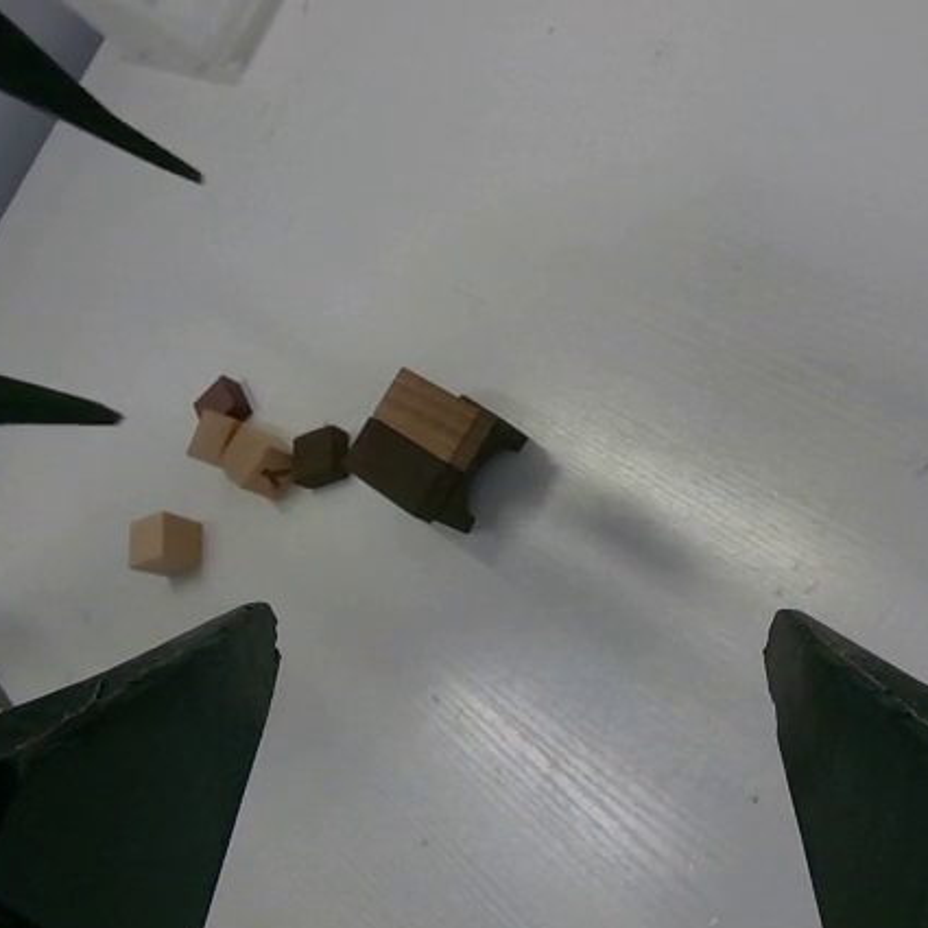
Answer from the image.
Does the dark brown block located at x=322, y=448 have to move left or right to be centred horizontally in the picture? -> right
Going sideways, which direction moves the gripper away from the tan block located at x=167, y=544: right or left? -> right
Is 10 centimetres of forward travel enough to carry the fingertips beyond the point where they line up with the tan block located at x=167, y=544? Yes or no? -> no
